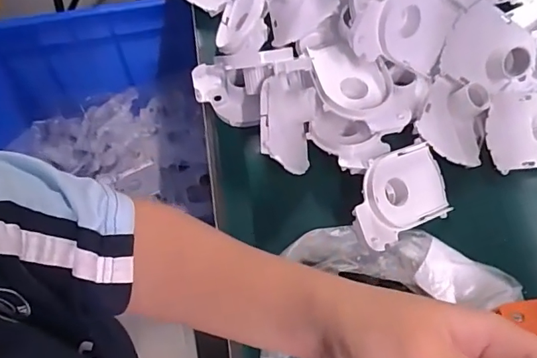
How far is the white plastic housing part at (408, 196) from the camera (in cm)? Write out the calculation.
Edges: (355, 219), (441, 173)
True span ≈ 8.2 cm
Span in the image = sqrt((441 - 355)^2 + (219 - 173)^2) = 98 px
Focal length ≈ 480 px
Depth = focal length * true span / span in the image = 480 * 8.2 / 98 = 40.2 cm
